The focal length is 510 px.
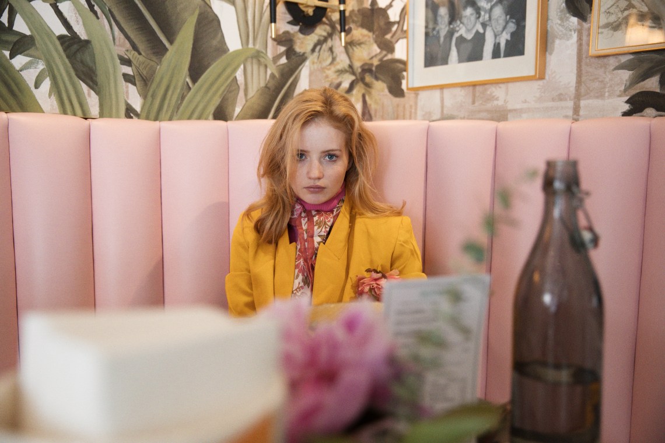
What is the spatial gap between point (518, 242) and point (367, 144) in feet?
1.39

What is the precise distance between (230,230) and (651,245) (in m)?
0.96

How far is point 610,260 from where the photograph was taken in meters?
1.06

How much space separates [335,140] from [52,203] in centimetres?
66

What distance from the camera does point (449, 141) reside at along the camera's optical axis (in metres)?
1.23

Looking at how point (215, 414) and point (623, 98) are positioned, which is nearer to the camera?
point (215, 414)

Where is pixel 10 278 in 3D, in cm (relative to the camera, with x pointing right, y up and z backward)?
(-71, -13, -113)

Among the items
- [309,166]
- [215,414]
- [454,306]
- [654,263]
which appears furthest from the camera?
[309,166]

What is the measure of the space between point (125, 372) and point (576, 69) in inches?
50.9

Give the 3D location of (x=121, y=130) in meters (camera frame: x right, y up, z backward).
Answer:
(-0.51, 0.22, -1.22)

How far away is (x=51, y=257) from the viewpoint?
1.16 meters

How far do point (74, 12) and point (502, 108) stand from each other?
1.13 m

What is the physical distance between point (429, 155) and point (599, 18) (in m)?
0.50

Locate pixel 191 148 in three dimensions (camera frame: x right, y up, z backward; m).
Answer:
(-0.35, 0.18, -1.27)

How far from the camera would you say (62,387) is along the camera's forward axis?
0.27m

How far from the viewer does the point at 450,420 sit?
1.03 ft

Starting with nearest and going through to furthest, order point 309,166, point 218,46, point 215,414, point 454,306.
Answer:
point 215,414
point 454,306
point 309,166
point 218,46

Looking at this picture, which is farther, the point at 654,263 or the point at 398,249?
the point at 398,249

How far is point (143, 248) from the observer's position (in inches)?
49.4

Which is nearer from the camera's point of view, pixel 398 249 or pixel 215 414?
pixel 215 414

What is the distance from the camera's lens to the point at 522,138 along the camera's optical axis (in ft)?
3.79

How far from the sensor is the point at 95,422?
254 millimetres

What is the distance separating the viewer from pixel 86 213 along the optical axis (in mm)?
1204
